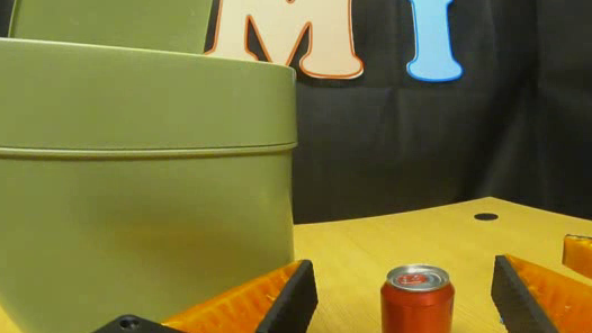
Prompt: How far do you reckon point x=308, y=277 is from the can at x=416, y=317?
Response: Close to 13.3 centimetres.

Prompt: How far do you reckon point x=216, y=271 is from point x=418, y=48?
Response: Close to 77.5 centimetres.

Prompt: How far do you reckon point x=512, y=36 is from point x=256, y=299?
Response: Close to 103.5 centimetres.

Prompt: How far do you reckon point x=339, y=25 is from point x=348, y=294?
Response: Close to 59.2 centimetres.

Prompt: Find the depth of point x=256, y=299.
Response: Point x=256, y=299 sits about 12.4 centimetres away.

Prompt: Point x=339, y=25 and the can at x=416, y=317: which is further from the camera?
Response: Point x=339, y=25, I'd say.

